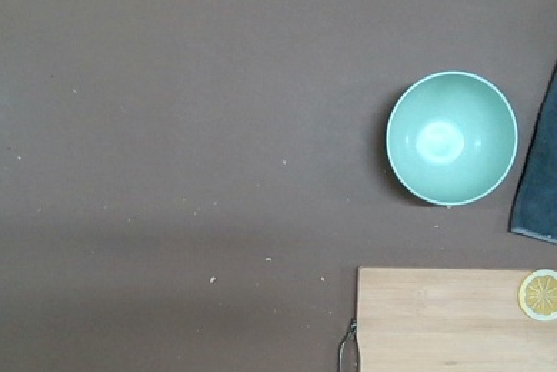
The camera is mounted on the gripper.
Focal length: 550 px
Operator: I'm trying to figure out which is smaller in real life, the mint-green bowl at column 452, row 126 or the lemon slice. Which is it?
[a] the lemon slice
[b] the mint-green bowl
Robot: [a]
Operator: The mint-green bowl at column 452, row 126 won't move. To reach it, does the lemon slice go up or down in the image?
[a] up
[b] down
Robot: [a]
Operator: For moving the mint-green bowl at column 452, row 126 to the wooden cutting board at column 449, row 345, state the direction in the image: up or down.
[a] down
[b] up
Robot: [a]
